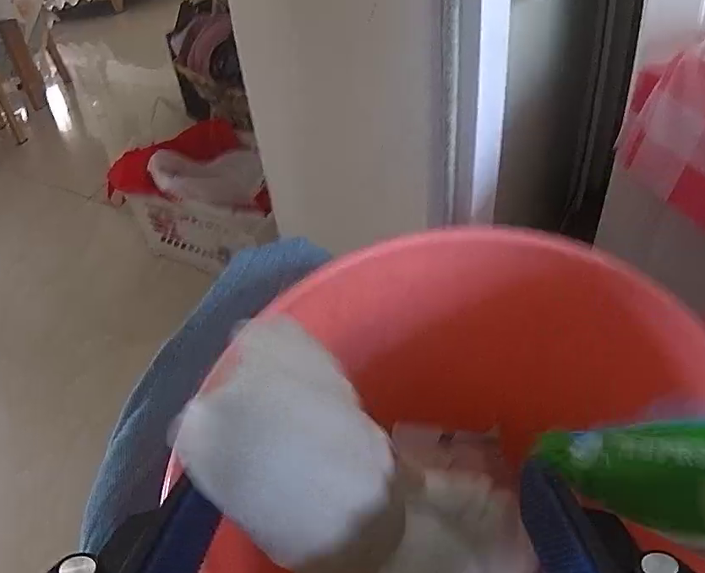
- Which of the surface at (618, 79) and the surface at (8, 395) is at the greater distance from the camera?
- Of the pair the surface at (618, 79) and the surface at (8, 395), the one farther out is the surface at (8, 395).
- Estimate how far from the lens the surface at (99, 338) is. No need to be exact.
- Along the camera's viewing axis, the surface at (99, 338) is 94 centimeters out.
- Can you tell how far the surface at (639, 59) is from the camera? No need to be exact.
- In this image, the depth of the surface at (639, 59) is roughly 46 centimeters.
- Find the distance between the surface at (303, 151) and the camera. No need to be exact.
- Measured from the camera, the surface at (303, 151) is 44 centimeters away.
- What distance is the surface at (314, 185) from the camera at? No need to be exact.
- The surface at (314, 185) lies at roughly 46 centimeters from the camera.
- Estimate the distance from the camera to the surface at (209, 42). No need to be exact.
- The distance between the camera and the surface at (209, 42) comes out to 98 centimeters.
